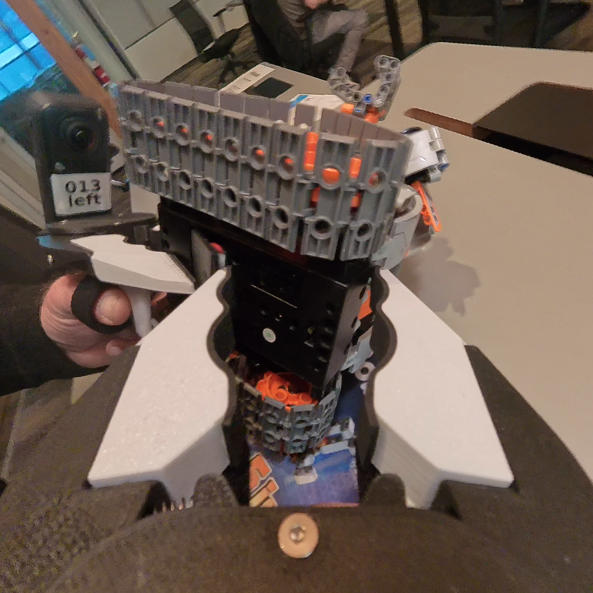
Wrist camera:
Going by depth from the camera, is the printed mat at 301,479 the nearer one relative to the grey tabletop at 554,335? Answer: Yes
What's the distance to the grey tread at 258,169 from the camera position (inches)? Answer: 4.4
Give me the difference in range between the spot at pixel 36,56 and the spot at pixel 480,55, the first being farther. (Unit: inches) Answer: 147.3
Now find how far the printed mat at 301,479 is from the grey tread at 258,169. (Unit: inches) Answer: 6.5
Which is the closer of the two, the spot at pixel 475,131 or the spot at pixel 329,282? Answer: spot at pixel 329,282
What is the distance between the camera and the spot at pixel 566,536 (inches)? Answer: 2.0
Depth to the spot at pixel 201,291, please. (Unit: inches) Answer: 4.5
